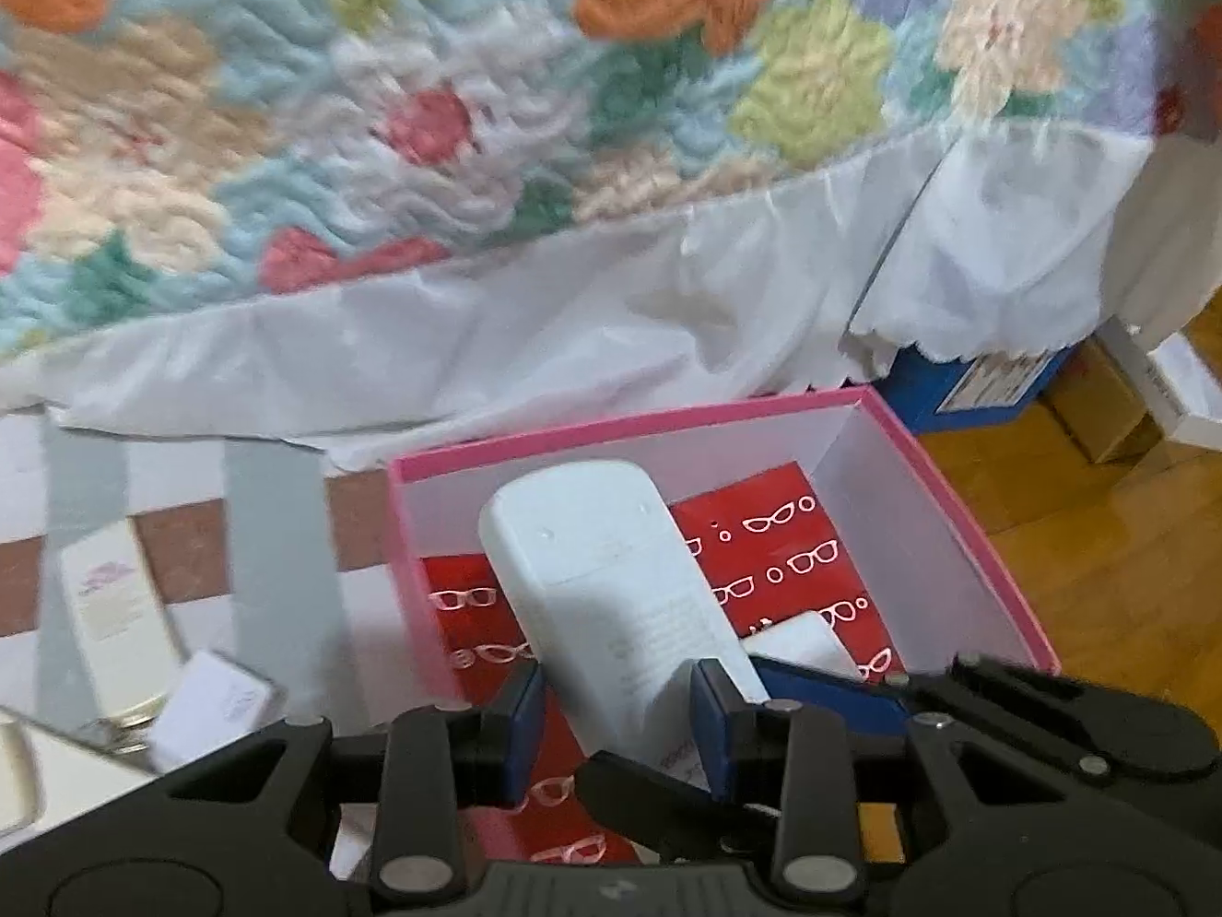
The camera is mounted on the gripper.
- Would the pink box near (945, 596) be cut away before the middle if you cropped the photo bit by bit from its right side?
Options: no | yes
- yes
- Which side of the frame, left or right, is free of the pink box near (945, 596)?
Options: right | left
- left
